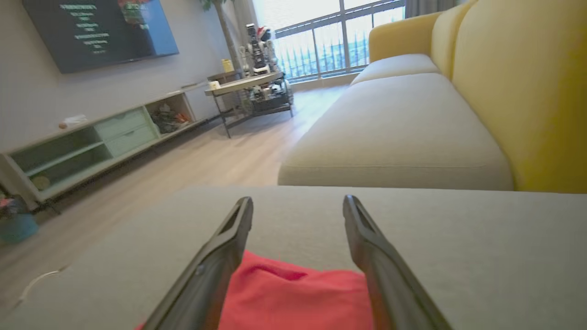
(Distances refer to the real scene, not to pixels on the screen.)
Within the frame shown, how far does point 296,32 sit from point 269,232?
4083 millimetres

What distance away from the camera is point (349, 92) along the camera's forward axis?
1.208 metres

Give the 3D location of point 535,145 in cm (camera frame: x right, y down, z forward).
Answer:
(46.2, -7.3, 41.2)

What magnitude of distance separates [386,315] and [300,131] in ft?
6.416

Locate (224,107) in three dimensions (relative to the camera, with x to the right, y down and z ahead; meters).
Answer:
(-0.918, -1.003, 2.962)

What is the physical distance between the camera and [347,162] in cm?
56.2

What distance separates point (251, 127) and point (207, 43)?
5.220ft

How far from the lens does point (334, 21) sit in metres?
3.297

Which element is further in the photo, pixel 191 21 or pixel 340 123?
pixel 191 21

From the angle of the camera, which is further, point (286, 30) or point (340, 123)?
point (286, 30)

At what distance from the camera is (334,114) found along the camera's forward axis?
34.97 inches

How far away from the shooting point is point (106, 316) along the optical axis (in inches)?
10.62

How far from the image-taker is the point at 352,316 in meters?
0.167

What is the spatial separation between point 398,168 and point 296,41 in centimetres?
388.0

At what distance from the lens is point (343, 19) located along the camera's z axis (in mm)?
3242

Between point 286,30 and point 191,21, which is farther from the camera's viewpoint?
point 286,30

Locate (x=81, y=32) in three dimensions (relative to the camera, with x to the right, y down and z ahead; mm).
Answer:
(-1758, -1258, 1765)

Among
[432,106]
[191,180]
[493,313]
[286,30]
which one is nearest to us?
[493,313]

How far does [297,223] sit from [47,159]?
7.226 feet

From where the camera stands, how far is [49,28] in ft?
5.191

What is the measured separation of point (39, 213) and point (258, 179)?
183.7cm

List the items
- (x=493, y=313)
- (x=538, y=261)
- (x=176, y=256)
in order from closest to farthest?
(x=493, y=313) → (x=538, y=261) → (x=176, y=256)

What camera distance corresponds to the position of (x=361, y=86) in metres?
1.235
